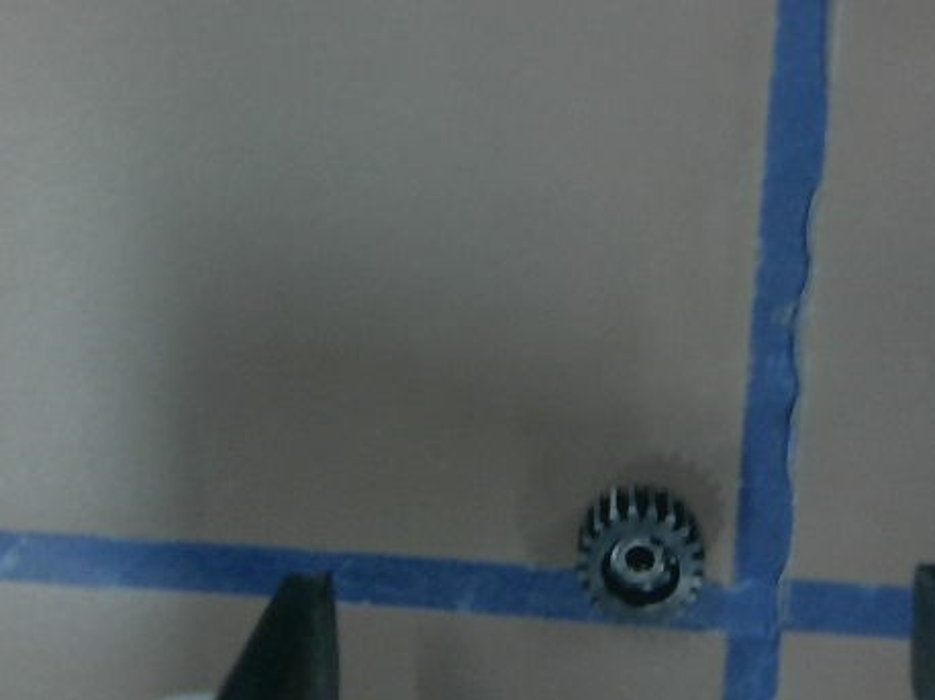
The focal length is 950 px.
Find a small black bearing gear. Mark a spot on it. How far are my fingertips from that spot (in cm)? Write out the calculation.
Where the fingertips would meet: at (617, 588), depth ≈ 16.0 cm
Small black bearing gear: at (642, 539), depth ≈ 16.5 cm
Forward = object depth - fingertip depth = 16.5 - 16.0 = 0.5 cm
Right of the fingertips ≈ 0.5 cm
Down from the fingertips ≈ -0.7 cm
Distance = √(forward² + right² + down²) = √(0.5² + 0.5² + (-0.7)²) = 1.0 cm
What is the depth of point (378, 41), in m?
0.162
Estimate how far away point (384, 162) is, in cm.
16.4
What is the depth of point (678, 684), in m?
0.173
